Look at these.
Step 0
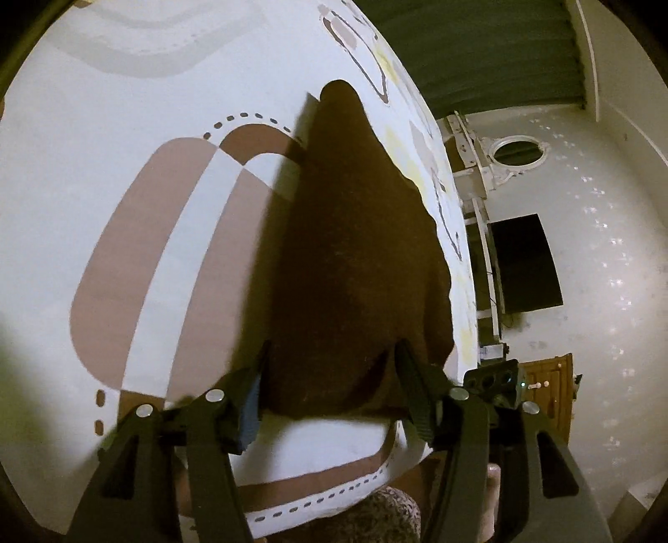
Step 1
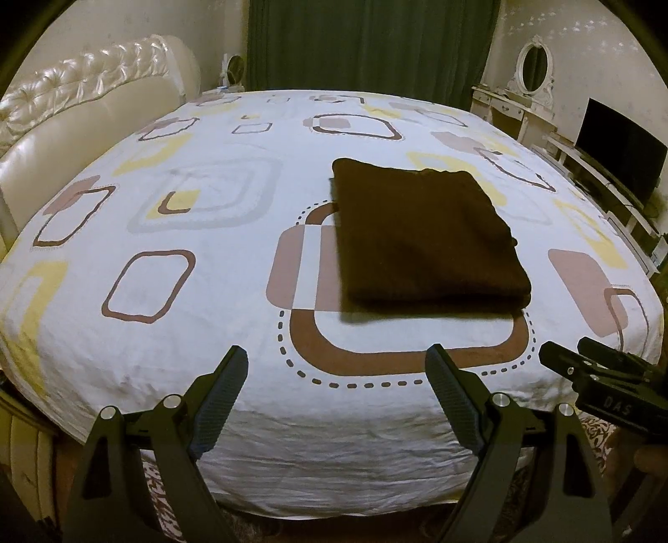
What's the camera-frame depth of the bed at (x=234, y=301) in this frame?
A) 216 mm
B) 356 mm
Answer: A
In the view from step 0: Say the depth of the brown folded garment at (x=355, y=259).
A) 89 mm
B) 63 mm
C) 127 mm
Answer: C
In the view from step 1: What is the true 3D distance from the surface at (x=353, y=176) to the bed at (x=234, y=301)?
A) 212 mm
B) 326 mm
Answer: A
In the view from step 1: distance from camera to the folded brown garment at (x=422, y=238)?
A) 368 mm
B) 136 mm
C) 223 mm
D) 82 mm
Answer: C
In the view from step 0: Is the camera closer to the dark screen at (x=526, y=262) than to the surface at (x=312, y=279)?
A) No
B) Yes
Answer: A
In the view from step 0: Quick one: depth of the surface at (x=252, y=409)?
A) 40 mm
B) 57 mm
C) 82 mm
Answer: C
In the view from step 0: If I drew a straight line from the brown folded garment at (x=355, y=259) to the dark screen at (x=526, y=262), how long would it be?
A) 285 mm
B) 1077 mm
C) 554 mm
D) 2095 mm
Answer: D
